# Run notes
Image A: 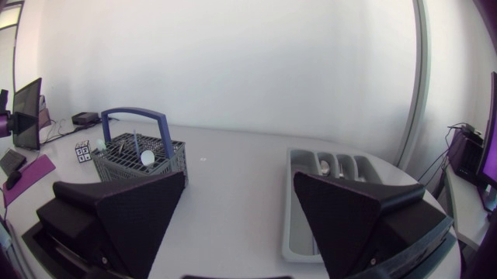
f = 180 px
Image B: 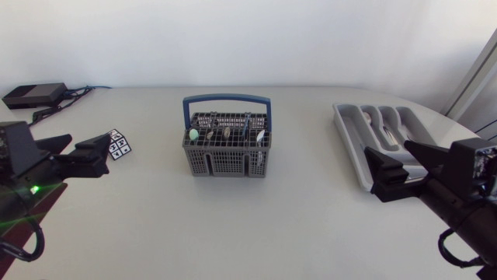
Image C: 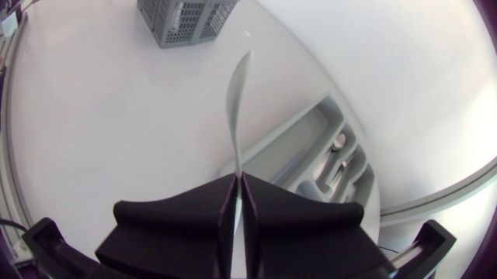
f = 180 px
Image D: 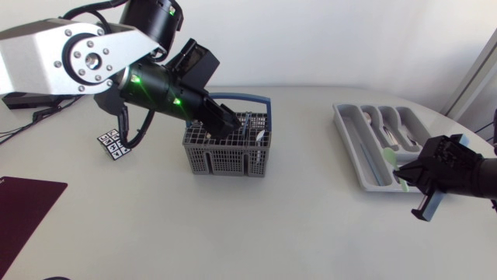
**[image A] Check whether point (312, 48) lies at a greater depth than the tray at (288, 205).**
yes

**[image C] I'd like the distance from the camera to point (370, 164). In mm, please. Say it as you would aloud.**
three hundred eighty-six millimetres

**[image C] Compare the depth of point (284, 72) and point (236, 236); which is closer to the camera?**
point (236, 236)

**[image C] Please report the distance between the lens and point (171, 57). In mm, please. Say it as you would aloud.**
two hundred ninety-seven millimetres

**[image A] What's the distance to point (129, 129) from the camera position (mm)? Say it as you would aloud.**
seven hundred seventy-eight millimetres

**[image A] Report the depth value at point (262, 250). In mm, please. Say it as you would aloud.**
two hundred sixty-five millimetres

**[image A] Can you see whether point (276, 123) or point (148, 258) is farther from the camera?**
point (276, 123)

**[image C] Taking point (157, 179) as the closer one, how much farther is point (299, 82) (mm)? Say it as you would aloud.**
two hundred fifty-seven millimetres

